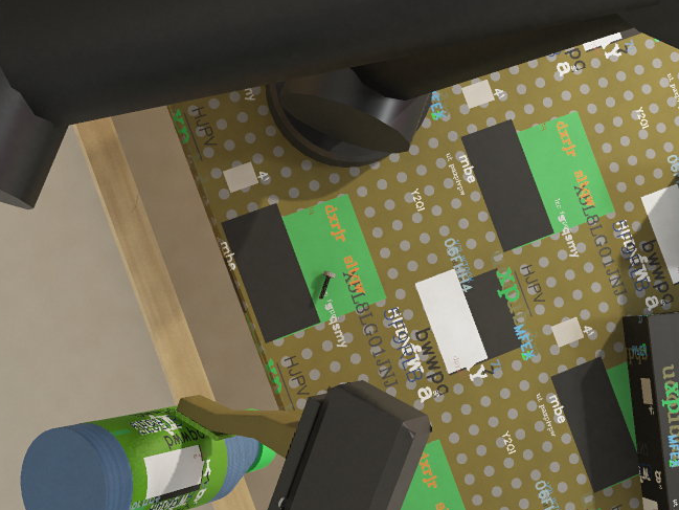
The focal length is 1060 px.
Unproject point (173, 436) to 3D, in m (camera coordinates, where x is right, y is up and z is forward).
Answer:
(-0.070, -0.076, 0.442)

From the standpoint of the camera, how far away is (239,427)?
0.44 meters

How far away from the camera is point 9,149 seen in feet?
1.49

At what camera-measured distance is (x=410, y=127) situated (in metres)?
0.74

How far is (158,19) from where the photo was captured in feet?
1.40

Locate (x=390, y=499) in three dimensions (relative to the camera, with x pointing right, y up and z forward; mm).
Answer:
(20, -93, 404)

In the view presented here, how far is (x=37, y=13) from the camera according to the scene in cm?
43.7

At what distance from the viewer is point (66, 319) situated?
1.47 metres

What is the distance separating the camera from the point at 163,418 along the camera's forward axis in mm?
450

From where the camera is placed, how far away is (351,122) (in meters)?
0.75

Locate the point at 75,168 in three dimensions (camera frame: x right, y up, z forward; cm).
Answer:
(-37.2, 12.3, 148.3)

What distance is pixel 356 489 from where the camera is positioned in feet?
1.33
